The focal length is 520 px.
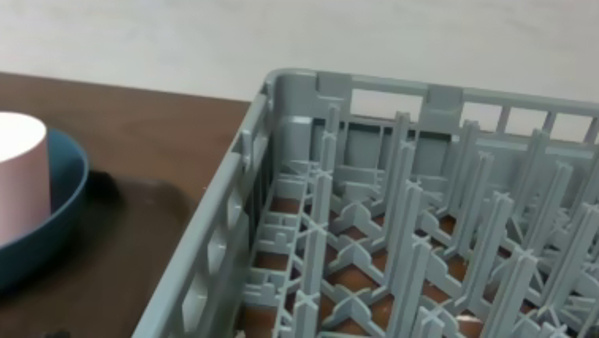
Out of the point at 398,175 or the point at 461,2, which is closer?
the point at 398,175

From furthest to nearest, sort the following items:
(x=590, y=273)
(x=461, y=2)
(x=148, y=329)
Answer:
(x=461, y=2), (x=590, y=273), (x=148, y=329)

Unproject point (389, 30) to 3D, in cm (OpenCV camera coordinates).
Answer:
(9.8, -15.0, 56.2)

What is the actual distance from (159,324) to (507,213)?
0.696 ft

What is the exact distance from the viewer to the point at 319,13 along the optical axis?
563 millimetres

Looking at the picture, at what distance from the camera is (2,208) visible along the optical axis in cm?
30.7

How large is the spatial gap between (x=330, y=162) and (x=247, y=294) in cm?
12.5

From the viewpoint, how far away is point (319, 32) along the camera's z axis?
1.882 ft

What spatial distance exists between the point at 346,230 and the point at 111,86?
1.250ft

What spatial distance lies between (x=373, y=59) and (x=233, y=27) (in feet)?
0.527

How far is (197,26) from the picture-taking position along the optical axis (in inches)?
23.22

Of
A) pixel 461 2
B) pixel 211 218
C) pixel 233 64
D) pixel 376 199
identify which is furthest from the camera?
pixel 233 64

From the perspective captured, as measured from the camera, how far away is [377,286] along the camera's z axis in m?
0.345

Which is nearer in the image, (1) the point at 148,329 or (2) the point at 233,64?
(1) the point at 148,329

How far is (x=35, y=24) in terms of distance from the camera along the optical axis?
616 millimetres

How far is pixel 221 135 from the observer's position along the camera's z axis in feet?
1.779

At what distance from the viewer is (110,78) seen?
636 millimetres

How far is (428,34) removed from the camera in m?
0.557

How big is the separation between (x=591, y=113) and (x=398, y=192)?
17.1 centimetres

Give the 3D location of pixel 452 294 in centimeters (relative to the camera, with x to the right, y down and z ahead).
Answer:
(10.5, 8.5, 34.5)

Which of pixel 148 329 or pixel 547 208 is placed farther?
pixel 547 208

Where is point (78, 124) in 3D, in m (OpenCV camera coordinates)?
(-0.228, -0.046, 0.539)

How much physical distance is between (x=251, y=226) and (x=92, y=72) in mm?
391
